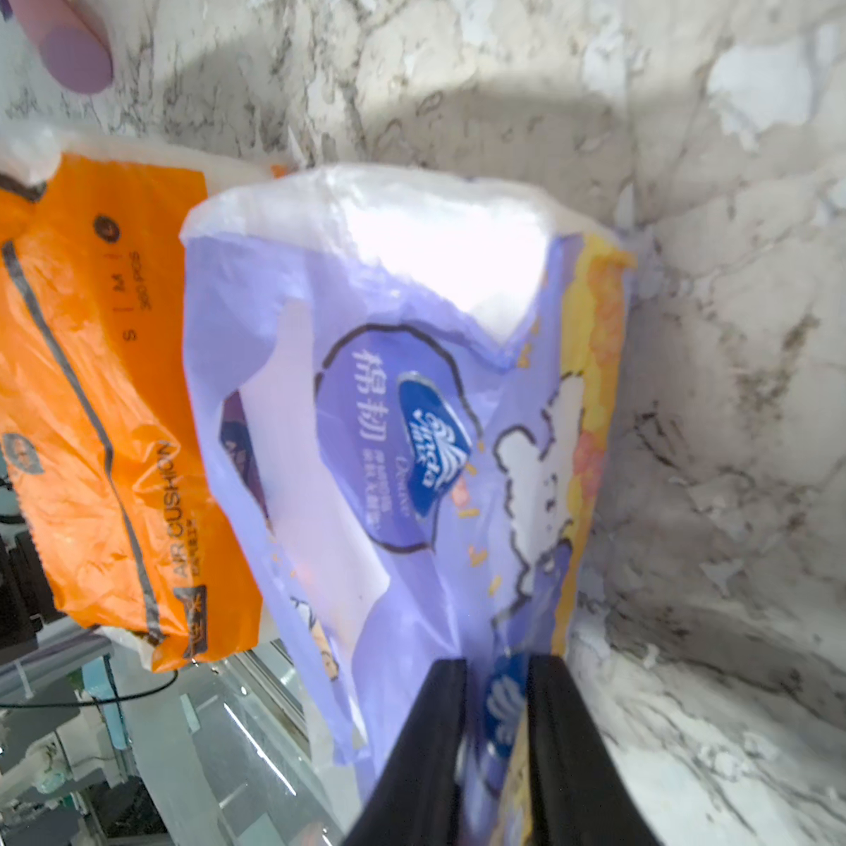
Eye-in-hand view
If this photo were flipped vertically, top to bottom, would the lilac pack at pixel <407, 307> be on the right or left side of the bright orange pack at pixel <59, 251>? right
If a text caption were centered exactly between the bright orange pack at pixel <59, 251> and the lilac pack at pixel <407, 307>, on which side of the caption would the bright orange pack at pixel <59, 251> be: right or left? left
